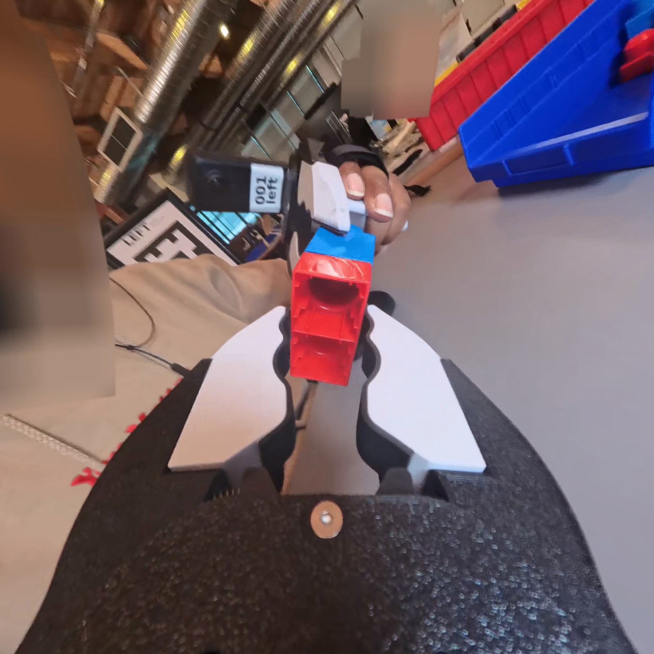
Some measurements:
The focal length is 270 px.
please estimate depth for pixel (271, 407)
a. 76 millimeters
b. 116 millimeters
a
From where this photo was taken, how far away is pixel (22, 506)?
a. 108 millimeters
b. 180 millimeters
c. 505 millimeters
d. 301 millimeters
b
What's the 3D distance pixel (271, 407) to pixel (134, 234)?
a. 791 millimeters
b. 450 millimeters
a
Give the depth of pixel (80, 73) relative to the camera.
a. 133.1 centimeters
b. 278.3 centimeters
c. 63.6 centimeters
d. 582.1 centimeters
b
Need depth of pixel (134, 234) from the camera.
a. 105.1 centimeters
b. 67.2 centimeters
b
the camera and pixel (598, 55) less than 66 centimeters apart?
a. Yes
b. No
a
